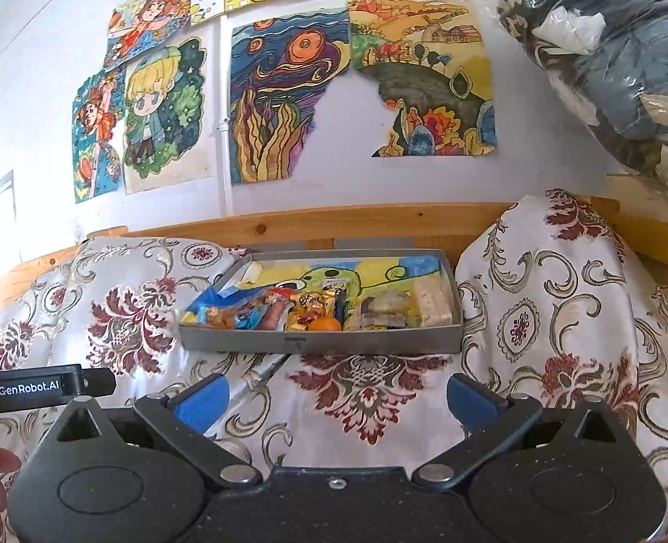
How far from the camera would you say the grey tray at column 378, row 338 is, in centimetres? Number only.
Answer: 35.2
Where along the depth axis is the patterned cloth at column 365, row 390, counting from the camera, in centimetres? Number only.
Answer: 31.4
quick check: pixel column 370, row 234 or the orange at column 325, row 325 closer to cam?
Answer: orange at column 325, row 325
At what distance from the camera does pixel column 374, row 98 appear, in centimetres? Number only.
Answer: 58.1
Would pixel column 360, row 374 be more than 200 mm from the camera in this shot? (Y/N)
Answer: Y
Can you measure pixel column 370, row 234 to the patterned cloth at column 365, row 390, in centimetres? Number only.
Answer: 32.2
